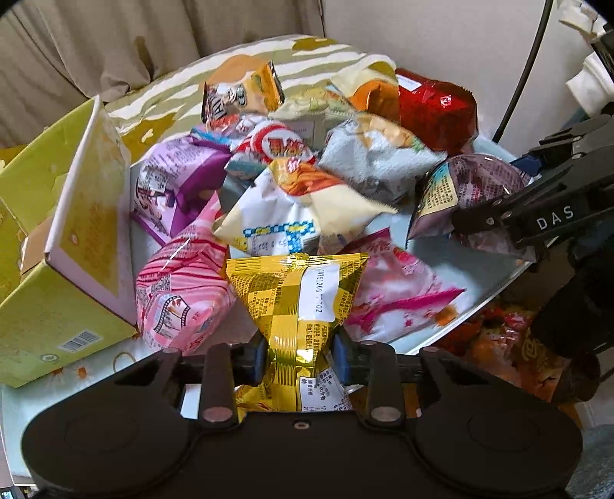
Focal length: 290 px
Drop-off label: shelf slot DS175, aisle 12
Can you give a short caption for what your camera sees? Robot grippers reach into a pile of colorful, shiny snack bags beside an open box.
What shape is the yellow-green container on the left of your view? It is a rectangular box with flat sides and an open side.
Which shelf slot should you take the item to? The item should go to shelf slot DS175.
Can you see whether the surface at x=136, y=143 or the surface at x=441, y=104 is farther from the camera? The surface at x=136, y=143
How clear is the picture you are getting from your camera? Sharp and well lit
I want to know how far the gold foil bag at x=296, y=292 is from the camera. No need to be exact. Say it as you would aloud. Thirteen centimetres
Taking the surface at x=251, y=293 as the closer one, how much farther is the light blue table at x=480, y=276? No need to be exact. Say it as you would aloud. Seven centimetres
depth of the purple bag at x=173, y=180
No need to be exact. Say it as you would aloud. Twenty-one centimetres
